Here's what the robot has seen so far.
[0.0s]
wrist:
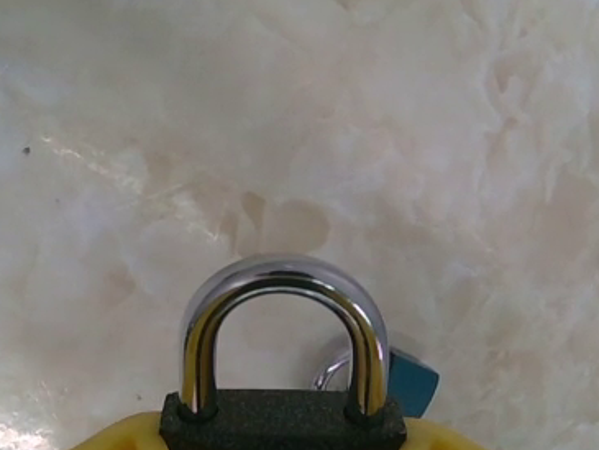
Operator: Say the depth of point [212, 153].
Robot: around 19.2 cm
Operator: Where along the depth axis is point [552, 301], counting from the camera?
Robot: around 33.3 cm
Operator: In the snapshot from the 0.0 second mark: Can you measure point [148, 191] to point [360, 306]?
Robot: around 11.7 cm
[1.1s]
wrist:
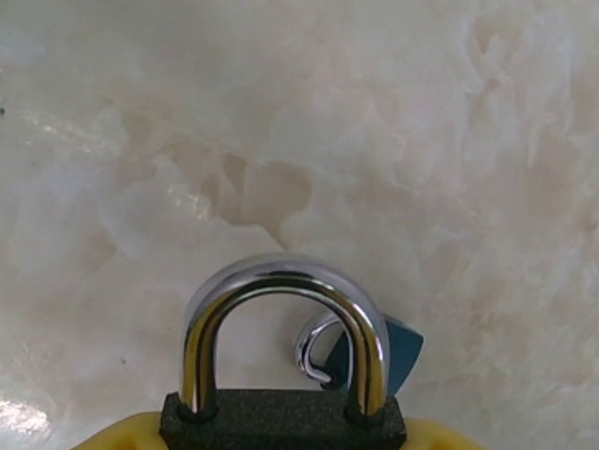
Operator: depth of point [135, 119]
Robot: around 18.0 cm
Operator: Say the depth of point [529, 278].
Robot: around 33.7 cm
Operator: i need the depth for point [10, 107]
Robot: around 16.0 cm
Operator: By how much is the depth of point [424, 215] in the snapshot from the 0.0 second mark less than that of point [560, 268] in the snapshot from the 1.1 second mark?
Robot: 9.7 cm
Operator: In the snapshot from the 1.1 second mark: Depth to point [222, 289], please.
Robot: around 7.8 cm
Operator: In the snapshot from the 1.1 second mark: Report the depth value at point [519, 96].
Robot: around 27.8 cm
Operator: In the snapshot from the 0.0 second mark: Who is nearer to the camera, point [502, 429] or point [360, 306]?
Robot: point [360, 306]
